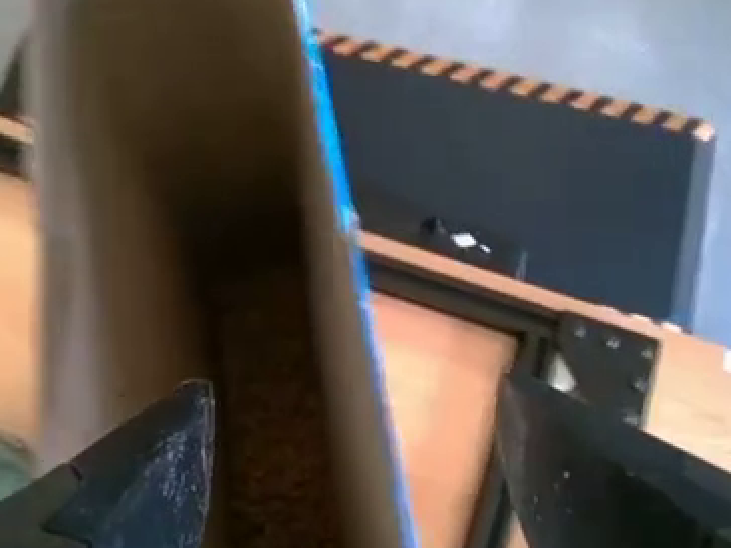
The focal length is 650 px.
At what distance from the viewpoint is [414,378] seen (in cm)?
40.9

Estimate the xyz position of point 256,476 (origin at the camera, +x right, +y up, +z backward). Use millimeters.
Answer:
(-62, -115, -357)

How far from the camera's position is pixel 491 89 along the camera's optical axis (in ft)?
4.661

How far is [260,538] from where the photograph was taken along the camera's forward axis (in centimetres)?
34.9

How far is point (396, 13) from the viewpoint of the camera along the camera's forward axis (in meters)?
1.472

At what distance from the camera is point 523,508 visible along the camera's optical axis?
0.096 m

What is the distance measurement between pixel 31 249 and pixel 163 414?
0.370m

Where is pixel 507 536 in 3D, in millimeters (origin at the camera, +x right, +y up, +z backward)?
(81, -152, -378)

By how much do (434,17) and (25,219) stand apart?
1.251 metres

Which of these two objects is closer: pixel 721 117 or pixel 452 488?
pixel 452 488

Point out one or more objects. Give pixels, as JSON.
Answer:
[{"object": "orange cereal box", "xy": [227, 249]}]

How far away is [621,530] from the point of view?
7.3cm

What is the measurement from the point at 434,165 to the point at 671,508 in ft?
4.323

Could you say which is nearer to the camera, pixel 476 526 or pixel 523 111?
pixel 476 526

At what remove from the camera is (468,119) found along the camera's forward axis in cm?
139.5

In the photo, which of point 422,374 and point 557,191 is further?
point 557,191

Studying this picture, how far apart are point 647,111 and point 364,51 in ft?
1.980

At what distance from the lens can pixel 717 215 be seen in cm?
142.7
